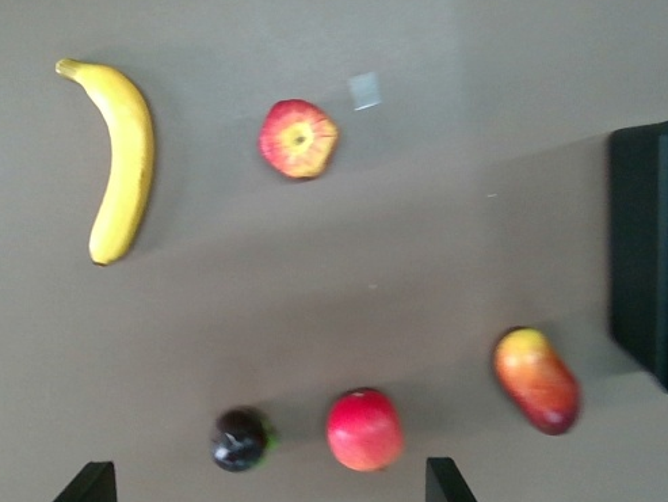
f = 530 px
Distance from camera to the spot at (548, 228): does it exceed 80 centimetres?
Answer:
No
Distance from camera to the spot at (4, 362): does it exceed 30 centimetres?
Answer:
Yes
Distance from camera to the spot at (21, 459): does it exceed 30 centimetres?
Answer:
Yes
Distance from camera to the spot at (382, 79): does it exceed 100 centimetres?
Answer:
No
